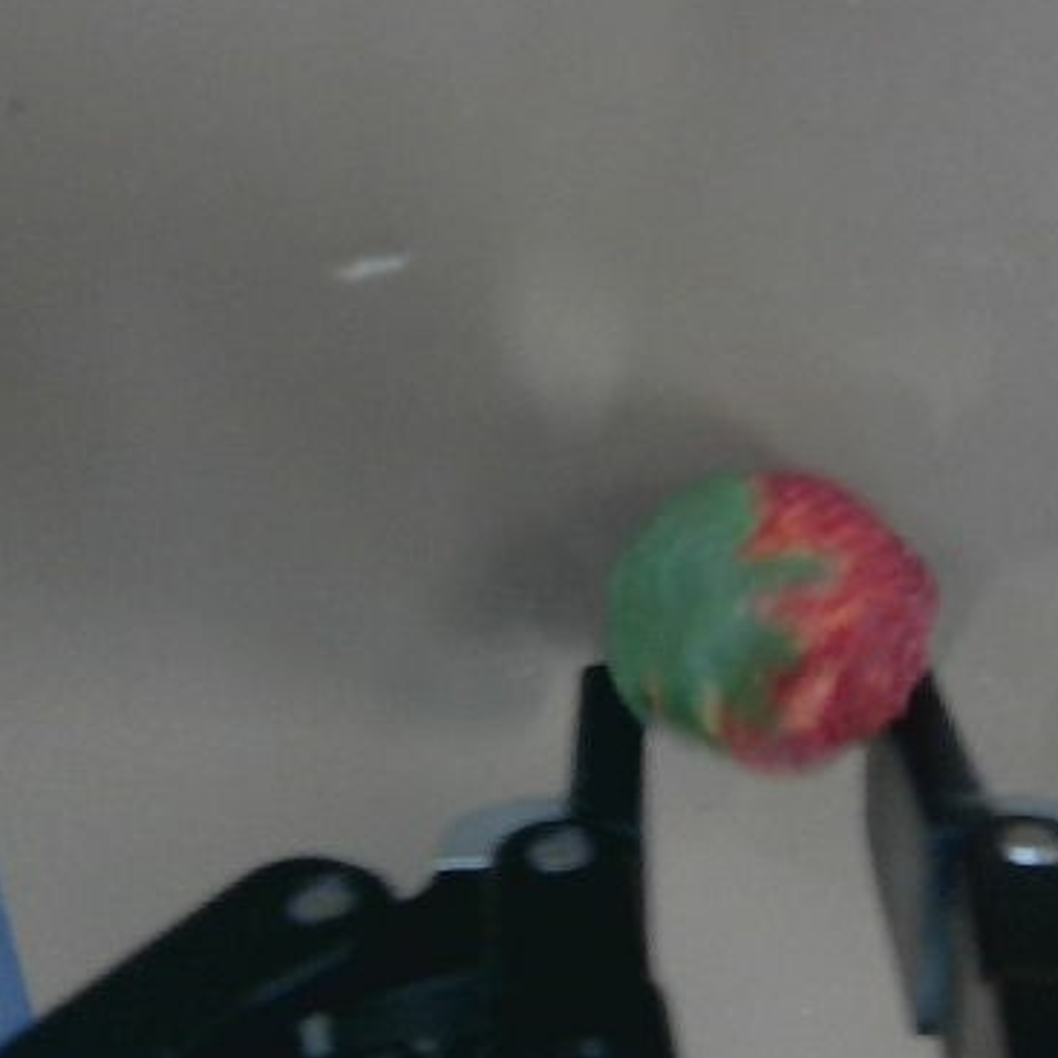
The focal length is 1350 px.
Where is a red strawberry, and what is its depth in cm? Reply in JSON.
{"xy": [771, 612], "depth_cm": 12.4}
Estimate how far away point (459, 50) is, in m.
0.113
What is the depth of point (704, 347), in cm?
13.3
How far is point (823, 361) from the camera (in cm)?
13.6
